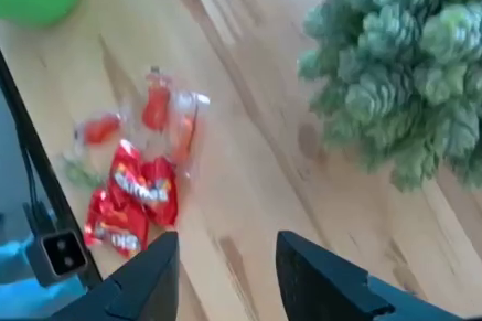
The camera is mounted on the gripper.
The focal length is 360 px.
The lateral offset of the shiny red candy packet at (117,221) from the gripper fingertips is 8.9 cm left.
From the look of it, the shiny red candy packet at (117,221) is 33.9 cm from the camera.
